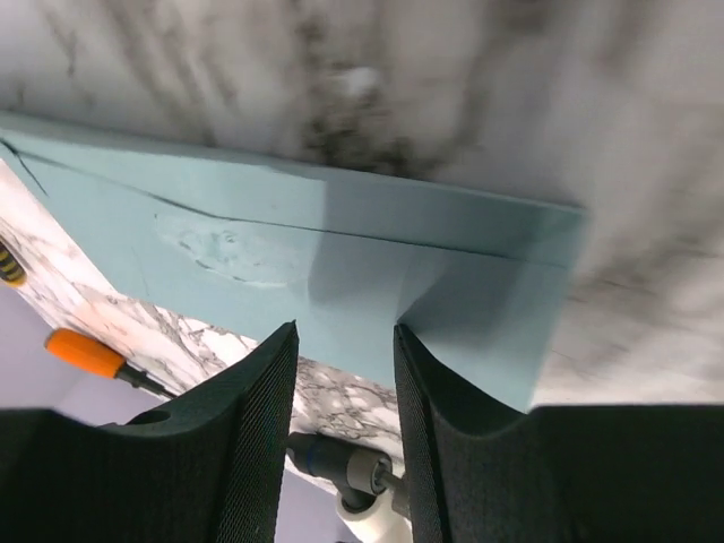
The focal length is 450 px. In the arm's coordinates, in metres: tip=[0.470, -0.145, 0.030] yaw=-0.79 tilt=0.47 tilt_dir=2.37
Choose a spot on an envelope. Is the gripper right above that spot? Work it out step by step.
Envelope: pixel (339, 238)
Going straight down, the gripper lands at: (357, 315)
Gap right in the picture ≈ -0.005 m
Gap up in the picture ≈ 0.037 m
Picture right, in the arm's axes = (cos(yaw), sin(yaw)) = (cos(-0.79), sin(-0.79)) = (0.704, -0.710)
Picture up, in the arm's axes = (-sin(yaw), cos(yaw)) = (0.710, 0.704)
Move = gap right × picture right + gap up × picture up = -0.005 × (0.704, -0.710) + 0.037 × (0.710, 0.704) = (0.023, 0.030) m
Target = tip + move = (0.470, -0.145) + (0.023, 0.030) = (0.493, -0.115) m
Distance to move = √(0.023² + 0.030²) = 0.038 m
Lined up (within 0.02 m)? 0.038 ≥ 0.02, so no
